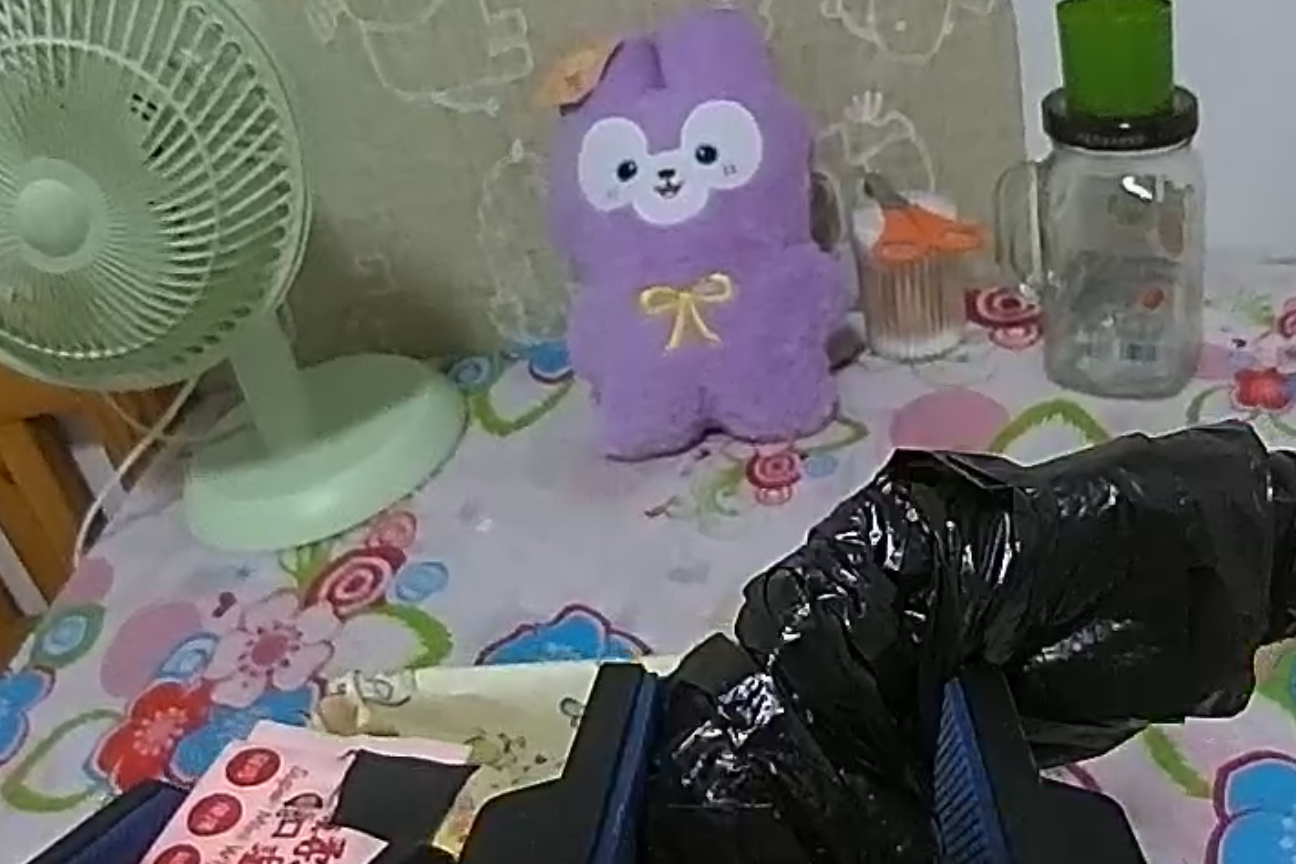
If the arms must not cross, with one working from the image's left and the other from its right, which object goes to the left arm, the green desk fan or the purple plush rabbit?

the green desk fan

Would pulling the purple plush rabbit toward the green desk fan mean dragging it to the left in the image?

yes

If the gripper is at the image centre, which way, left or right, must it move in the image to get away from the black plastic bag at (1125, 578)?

left

